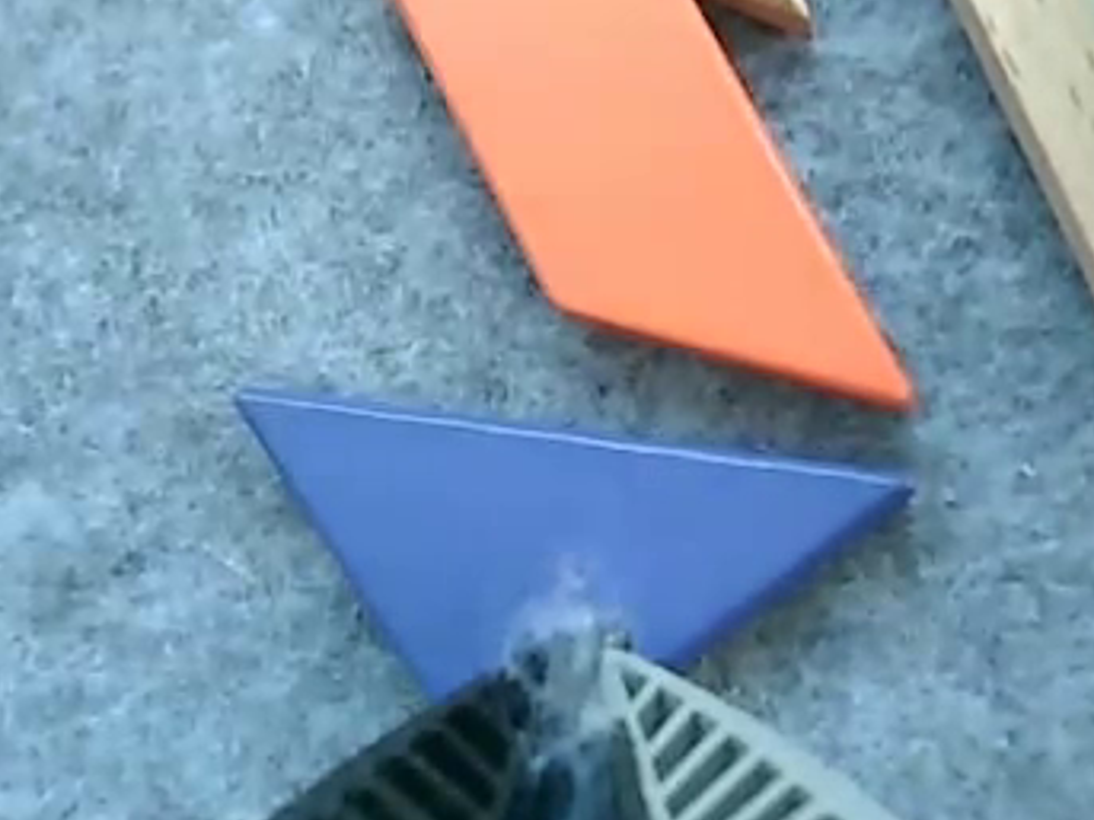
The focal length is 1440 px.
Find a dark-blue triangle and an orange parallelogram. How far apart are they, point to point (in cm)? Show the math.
Dark-blue triangle: pixel (476, 531), depth ≈ 13.4 cm
Orange parallelogram: pixel (645, 193), depth ≈ 13.5 cm
Offset in the image plane ≈ 3.5 cm
Depth offset = 13.5 − 13.4 = 0.1 cm
Total distance = √(offset in the image plane² + depth offset²) = √(3.5² + 0.1²) = 3.5 cm
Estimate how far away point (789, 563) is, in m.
0.13
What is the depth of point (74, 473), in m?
0.15
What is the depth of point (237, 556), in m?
0.15
